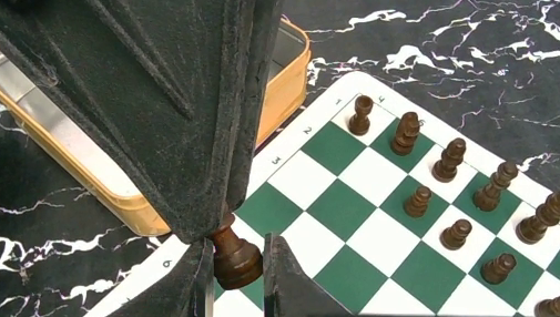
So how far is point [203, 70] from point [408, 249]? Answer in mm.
252 millimeters

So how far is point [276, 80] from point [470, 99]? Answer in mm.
170 millimeters

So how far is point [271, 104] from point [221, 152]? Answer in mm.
233 millimeters

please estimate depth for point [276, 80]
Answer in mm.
334 millimeters

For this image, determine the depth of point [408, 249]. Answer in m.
0.328 meters

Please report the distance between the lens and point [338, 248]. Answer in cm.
32.8 centimeters

